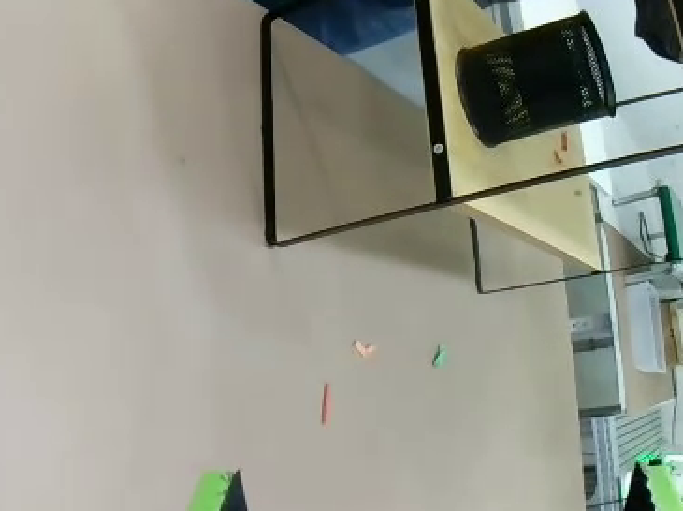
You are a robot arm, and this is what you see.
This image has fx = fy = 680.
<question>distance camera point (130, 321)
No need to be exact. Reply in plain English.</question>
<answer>That's 409 millimetres.</answer>
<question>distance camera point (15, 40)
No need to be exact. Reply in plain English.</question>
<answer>That's 366 millimetres.</answer>
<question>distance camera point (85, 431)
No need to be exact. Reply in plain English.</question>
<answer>That's 365 millimetres.</answer>
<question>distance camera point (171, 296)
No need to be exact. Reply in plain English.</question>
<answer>That's 440 millimetres.</answer>
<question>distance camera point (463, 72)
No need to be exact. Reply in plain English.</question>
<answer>That's 492 millimetres.</answer>
